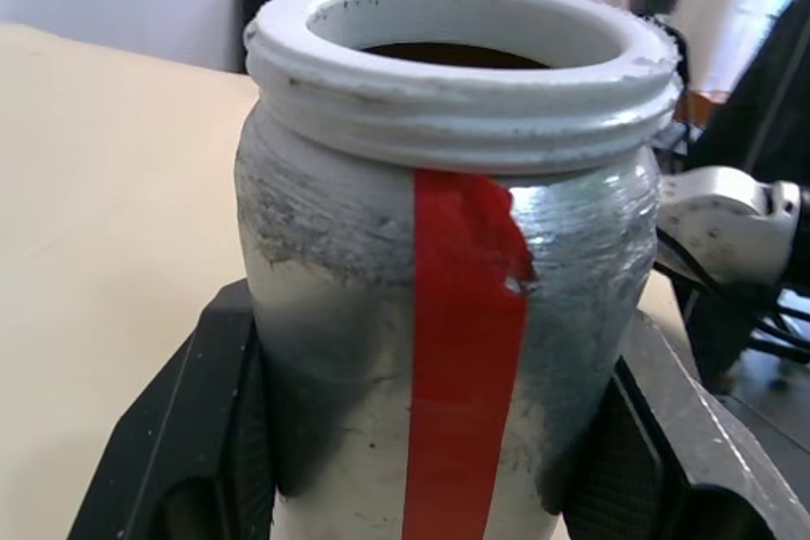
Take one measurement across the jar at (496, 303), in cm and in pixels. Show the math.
Actual span ≈ 3.9 cm
Opposite edges: (254, 303), (635, 303)
Span in the image = 635 - 254 = 381 px
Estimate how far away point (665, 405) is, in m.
0.064
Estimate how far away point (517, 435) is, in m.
0.064
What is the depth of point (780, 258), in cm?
33.9
